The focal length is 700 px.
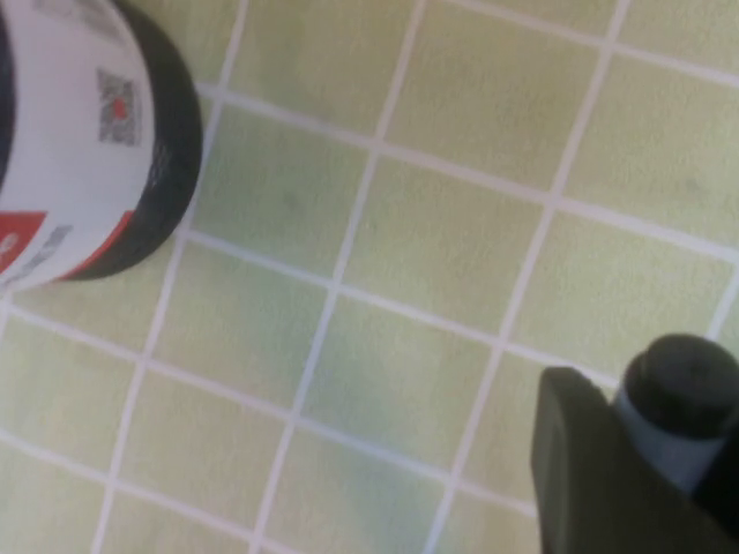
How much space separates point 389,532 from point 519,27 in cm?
14.5

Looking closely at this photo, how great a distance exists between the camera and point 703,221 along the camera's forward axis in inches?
7.05

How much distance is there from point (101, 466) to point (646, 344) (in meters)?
0.166

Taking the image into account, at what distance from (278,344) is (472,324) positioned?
0.187 feet

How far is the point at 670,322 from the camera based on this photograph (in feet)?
0.601

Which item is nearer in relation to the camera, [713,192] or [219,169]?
[713,192]

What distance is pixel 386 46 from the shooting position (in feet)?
0.626

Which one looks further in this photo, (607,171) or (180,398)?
(180,398)

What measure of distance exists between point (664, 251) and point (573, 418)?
3.85 inches

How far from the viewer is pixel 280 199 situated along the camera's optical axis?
7.91 inches

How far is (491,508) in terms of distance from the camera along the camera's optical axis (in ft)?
0.649

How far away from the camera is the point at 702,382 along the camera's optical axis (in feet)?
0.302

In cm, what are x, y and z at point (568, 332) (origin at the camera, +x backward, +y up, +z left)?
(-18.9, -1.3, -5.6)

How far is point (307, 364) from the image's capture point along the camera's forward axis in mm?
204

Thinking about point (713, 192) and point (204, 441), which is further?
point (204, 441)

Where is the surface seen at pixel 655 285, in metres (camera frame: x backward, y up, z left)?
(-0.183, 0.000, -0.077)

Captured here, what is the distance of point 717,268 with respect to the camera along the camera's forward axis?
0.179 m

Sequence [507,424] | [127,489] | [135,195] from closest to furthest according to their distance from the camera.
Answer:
1. [135,195]
2. [507,424]
3. [127,489]

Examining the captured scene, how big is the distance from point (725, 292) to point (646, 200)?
3.1cm

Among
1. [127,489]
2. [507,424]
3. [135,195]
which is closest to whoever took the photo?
[135,195]

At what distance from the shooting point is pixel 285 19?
19.6 cm

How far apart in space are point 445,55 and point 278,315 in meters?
0.086

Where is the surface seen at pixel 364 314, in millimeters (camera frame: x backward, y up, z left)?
(-199, -9, -1)
